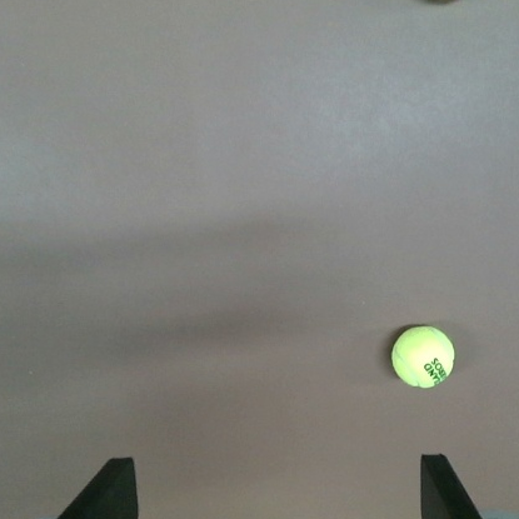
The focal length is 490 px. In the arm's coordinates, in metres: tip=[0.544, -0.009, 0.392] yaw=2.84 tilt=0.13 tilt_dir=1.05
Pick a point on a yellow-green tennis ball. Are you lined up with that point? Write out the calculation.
Yellow-green tennis ball: pixel (423, 354)
Going straight down, the gripper lands at: (307, 256)
Offset right in the picture: about 0.125 m
Offset up in the picture: about -0.099 m
Picture right, in the arm's axes = (cos(yaw), sin(yaw)) = (cos(2.84), sin(2.84)) = (-0.955, 0.297)
Picture up, in the arm's axes = (-sin(yaw), cos(yaw)) = (-0.297, -0.955)
Move = offset right * picture right + offset up * picture up = 0.125 * (-0.955, 0.297) + (-0.099) * (-0.297, -0.955) = (-0.090, 0.132) m
Target = tip + move = (0.544, -0.009) + (-0.090, 0.132) = (0.454, 0.123) m
Length of the move = sqrt((-0.090)^2 + 0.132^2) = 0.160 m
Lined up (within 0.02 m)? 0.160 >= 0.02, so no
